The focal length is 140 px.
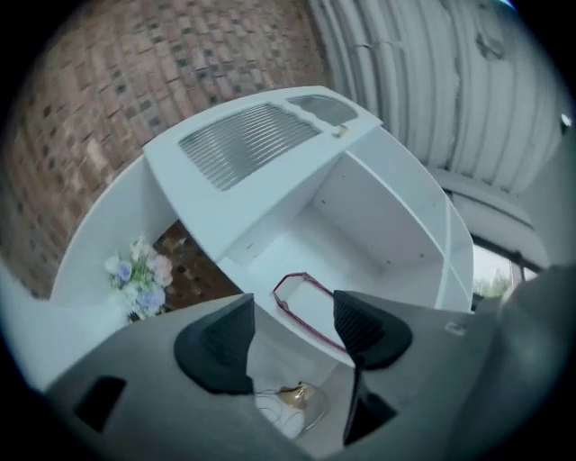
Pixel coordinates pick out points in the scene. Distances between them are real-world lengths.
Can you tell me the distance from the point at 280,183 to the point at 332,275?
0.353 m

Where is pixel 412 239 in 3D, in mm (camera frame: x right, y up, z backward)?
(322, -30, -288)

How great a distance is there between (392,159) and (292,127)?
0.443 m

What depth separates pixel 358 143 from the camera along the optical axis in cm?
32.8

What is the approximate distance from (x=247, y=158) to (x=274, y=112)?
176 millimetres

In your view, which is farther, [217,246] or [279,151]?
[279,151]

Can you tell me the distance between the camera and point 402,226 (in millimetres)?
288

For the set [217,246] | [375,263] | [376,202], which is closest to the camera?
[217,246]

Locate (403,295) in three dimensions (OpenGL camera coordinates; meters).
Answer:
(0.327, -0.195, -0.303)

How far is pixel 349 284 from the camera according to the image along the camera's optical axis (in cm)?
41.7

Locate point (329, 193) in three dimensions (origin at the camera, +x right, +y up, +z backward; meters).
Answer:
(0.117, 0.107, -0.392)

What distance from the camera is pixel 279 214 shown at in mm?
237

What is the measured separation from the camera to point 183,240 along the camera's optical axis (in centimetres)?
49.8

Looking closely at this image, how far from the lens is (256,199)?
0.555 feet

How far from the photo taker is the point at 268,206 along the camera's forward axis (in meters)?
0.170

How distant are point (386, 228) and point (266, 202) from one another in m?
0.338

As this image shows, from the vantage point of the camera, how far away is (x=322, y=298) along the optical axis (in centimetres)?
38.5

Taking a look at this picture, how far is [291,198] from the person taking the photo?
218mm

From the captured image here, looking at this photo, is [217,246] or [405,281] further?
[405,281]

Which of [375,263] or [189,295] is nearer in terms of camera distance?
[375,263]

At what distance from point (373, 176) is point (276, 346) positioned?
2.414ft

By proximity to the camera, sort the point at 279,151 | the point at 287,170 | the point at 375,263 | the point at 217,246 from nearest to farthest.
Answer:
the point at 217,246
the point at 287,170
the point at 279,151
the point at 375,263

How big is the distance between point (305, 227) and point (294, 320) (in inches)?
13.14
